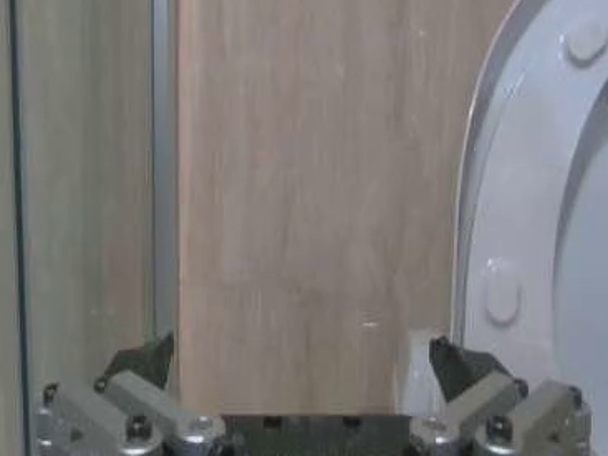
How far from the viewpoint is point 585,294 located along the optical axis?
57.8 centimetres

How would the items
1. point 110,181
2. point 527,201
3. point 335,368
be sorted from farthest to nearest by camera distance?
point 335,368
point 110,181
point 527,201

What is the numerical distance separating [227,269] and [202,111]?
0.20 meters

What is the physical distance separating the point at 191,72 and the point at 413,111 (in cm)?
36.0

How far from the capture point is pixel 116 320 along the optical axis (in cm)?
84.5

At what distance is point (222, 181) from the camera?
88.3 cm

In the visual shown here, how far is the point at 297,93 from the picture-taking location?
2.793 feet

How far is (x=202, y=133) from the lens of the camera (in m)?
0.88

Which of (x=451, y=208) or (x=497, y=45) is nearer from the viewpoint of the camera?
(x=497, y=45)

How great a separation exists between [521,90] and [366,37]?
0.33m

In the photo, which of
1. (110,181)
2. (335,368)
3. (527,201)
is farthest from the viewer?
(335,368)

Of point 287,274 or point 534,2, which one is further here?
point 287,274

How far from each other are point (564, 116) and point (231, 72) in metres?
0.50

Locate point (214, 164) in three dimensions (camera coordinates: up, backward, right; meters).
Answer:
(0.078, -0.881, -0.149)

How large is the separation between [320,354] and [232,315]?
0.509ft

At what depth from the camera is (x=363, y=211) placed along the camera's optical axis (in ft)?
2.85

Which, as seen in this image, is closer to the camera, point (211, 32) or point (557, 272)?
point (557, 272)

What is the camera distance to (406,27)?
820 mm

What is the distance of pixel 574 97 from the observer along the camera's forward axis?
0.54m

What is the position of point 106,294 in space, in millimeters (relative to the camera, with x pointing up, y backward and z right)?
(-78, -834, -309)

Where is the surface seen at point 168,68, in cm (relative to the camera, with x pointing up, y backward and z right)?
(18.9, -83.6, -21.6)

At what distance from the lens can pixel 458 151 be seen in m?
0.84

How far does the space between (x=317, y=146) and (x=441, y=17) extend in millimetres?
241
